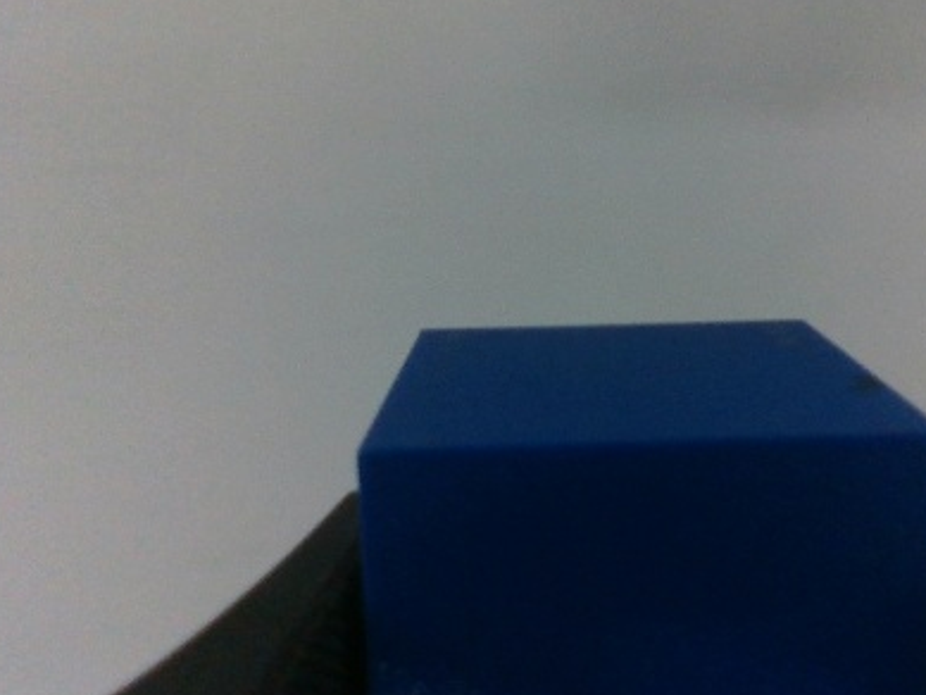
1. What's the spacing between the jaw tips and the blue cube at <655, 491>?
about 1.7cm
